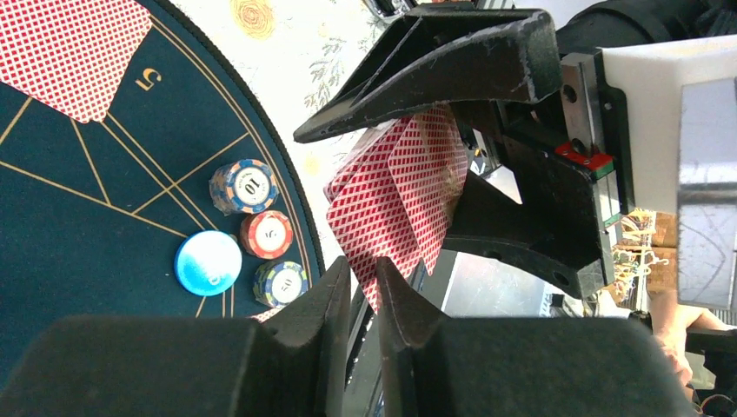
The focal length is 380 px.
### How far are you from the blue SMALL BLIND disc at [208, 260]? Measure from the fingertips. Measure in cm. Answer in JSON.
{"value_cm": 18.0}

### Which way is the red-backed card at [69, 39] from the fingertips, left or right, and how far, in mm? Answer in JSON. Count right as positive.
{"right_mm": -184}

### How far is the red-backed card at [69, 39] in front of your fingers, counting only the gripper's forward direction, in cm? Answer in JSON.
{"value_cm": 14.7}

